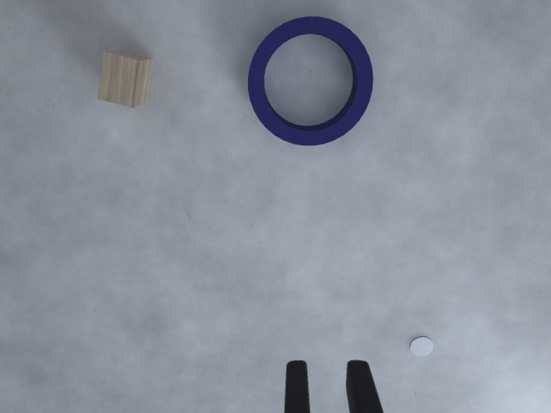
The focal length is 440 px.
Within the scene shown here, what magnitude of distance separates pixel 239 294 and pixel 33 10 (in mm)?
312

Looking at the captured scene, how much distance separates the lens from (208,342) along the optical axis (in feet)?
1.56

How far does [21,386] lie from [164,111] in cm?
36.2

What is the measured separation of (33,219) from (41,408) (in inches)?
9.47

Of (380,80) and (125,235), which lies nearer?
(380,80)

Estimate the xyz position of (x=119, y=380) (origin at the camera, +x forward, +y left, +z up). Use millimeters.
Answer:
(495, 175, -195)

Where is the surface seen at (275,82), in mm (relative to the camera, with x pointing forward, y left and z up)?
(379, 0, 106)

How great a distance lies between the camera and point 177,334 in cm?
47.3

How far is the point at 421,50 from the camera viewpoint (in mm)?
369

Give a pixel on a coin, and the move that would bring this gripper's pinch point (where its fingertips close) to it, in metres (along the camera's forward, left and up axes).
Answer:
(421, 346), offset (0.359, -0.143, -0.106)

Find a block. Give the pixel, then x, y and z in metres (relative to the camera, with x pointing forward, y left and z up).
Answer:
(125, 78), at (0.338, 0.115, 0.098)

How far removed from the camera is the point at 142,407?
50.9 cm

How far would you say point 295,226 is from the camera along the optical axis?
0.43 meters

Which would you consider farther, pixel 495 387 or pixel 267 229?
pixel 495 387

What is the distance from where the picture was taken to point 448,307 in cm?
45.9

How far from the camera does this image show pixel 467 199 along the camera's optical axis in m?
0.42

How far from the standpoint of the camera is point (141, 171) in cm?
40.8

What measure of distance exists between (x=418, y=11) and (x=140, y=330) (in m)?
0.41

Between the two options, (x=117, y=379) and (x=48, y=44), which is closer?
(x=48, y=44)
